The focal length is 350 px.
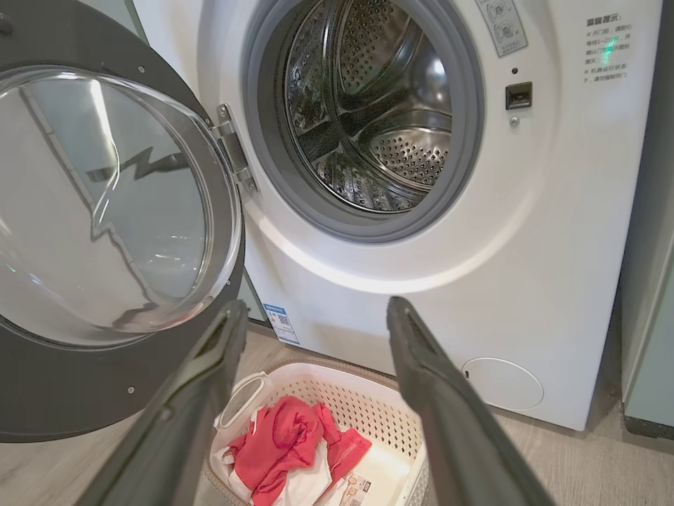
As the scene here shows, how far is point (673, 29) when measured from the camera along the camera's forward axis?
252 mm

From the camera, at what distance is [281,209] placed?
0.57 m

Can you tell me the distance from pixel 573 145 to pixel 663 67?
0.08 meters

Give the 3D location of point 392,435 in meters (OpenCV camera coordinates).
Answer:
(0.085, 0.280, 0.529)

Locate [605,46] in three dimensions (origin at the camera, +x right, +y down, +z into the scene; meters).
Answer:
(0.204, -0.157, 0.264)

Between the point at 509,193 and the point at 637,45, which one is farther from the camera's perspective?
the point at 509,193

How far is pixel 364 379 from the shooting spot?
1.689ft

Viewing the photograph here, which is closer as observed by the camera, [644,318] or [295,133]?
[644,318]

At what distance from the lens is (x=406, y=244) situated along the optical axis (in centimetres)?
49.1

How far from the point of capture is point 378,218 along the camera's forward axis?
515mm

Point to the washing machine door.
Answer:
[41, 382]

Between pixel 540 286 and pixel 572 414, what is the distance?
0.22 metres

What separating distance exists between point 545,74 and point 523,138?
0.192ft

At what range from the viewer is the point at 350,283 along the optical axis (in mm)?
568

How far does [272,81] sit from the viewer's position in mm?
492

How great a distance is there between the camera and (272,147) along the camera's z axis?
0.53m

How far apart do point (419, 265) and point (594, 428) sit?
0.36m

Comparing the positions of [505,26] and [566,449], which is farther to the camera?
[566,449]
